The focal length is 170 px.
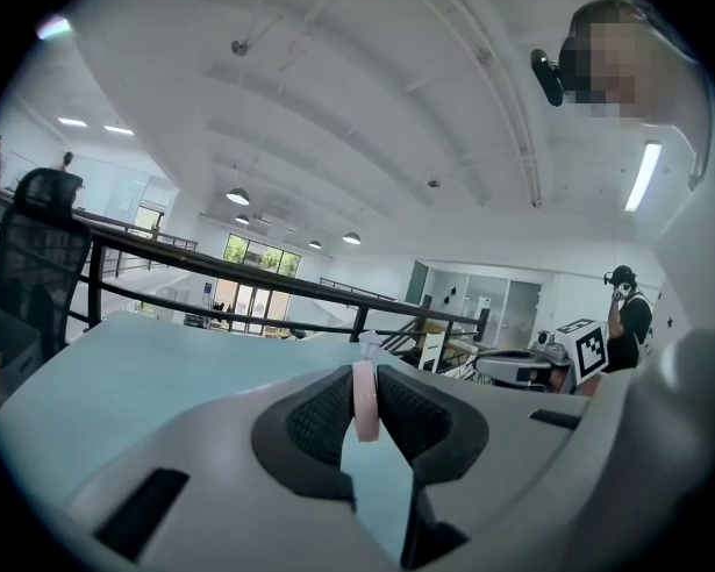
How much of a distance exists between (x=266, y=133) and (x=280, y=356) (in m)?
4.287

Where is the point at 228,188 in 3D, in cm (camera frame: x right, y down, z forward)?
(-446.5, -329.9, 478.0)

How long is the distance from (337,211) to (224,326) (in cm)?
654.9

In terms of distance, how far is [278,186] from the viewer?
4.456 meters

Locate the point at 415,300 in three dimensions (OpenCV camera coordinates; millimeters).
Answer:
(1778, 453, 5208)

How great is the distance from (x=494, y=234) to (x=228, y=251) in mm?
8122

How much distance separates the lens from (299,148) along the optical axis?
3117 millimetres

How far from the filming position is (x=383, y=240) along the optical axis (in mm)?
5663

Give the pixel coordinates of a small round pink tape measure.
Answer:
[365,401]

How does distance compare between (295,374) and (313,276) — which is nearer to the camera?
(295,374)

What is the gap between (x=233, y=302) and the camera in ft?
21.626

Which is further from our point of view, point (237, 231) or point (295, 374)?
point (237, 231)

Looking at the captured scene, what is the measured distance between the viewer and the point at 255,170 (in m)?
3.895

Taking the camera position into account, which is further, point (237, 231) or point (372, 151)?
point (237, 231)

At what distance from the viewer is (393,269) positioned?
528.7 centimetres

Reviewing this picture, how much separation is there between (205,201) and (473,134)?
739.1 centimetres

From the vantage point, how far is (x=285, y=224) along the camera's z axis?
5957mm

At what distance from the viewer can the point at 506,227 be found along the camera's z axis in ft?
9.079
